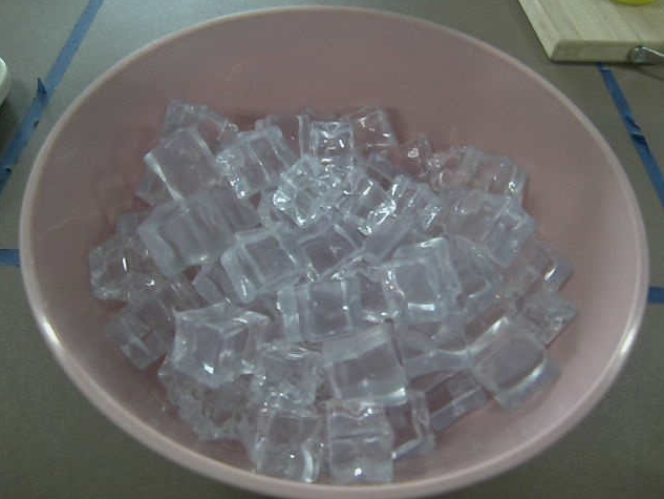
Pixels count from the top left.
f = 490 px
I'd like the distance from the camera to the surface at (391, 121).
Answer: approx. 24.5 cm
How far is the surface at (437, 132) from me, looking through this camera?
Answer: approx. 23.8 cm
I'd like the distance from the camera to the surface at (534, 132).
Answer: approx. 20.5 cm
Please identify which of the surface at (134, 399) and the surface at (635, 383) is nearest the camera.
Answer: the surface at (134, 399)
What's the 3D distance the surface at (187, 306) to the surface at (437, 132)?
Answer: approx. 14.4 cm
